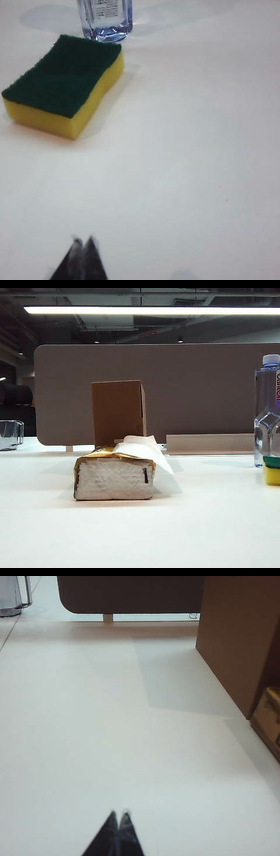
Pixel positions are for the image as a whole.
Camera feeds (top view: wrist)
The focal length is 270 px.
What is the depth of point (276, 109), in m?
0.227
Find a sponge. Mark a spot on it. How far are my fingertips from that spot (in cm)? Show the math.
Where the fingertips would meet: pixel (85, 241), depth: about 9.6 cm
Sponge: pixel (65, 83), depth: about 23.5 cm
Forward = object depth - fingertip depth = 23.5 - 9.6 = 13.9 cm
Right of the fingertips: about -3.1 cm
Down from the fingertips: about -8.3 cm
Total distance = sqrt(forward^2 + right^2 + down^2) = sqrt(13.9^2 + (-3.1)^2 + (-8.3)^2) = 16.5 cm
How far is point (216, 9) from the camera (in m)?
0.348
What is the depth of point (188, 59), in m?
0.285
